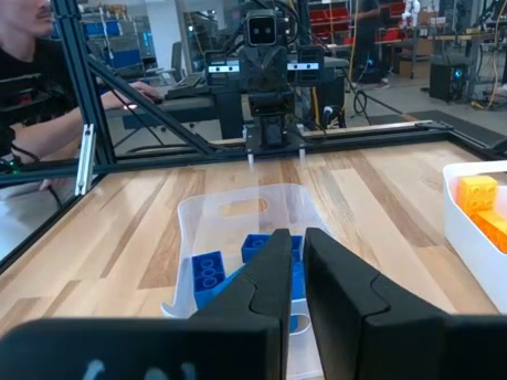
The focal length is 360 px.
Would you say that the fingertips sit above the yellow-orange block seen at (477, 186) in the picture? No.
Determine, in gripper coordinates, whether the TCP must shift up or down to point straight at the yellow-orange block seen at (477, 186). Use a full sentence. In the gripper frame, pointing straight at the yellow-orange block seen at (477, 186) requires the gripper to move down.
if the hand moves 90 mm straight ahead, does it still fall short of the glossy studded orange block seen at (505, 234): Yes
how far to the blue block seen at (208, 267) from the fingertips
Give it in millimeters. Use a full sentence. Measured from the fingertips, the blue block seen at (208, 267) is 267 mm away.
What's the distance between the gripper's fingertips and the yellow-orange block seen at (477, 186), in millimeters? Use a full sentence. Distance from the claw tips to the yellow-orange block seen at (477, 186) is estimated at 353 mm.
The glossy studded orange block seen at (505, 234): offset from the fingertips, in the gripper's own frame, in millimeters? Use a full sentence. The hand-frame displacement from the fingertips to the glossy studded orange block seen at (505, 234) is 224 mm right, 112 mm down and 209 mm forward.
